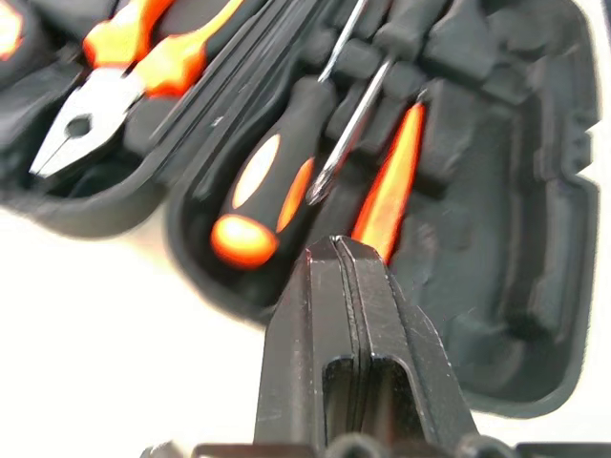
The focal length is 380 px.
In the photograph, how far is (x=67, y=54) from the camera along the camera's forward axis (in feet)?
0.49

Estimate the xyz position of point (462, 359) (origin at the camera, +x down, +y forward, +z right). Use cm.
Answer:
(4.4, 12.9, 5.5)

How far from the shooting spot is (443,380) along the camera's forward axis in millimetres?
57

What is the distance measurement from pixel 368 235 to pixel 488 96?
11.8 cm

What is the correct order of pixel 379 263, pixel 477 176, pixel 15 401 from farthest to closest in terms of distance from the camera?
pixel 477 176 → pixel 15 401 → pixel 379 263

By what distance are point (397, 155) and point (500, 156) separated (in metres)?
0.07

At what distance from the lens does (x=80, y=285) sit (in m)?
0.12

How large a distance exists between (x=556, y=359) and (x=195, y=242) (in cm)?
11.9

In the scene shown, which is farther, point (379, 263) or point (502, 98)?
point (502, 98)

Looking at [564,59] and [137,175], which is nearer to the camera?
[137,175]

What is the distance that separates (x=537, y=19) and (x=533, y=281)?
0.17m

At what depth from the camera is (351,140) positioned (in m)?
0.14

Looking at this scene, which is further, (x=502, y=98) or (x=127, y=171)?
(x=502, y=98)

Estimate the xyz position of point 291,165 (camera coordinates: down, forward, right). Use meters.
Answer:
(-0.023, 0.131, -0.004)

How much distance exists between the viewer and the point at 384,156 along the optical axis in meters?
0.15

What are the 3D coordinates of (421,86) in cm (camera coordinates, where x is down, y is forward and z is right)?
(-6.5, 16.7, 5.2)

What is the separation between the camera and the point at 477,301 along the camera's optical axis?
14.3 cm

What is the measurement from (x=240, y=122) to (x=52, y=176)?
0.210 ft

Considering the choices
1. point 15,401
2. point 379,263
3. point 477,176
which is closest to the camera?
point 379,263

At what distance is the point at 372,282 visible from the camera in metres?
0.07

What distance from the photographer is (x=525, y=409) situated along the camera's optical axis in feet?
0.34

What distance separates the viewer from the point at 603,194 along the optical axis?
18.7 cm

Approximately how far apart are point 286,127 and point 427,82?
2.98 inches
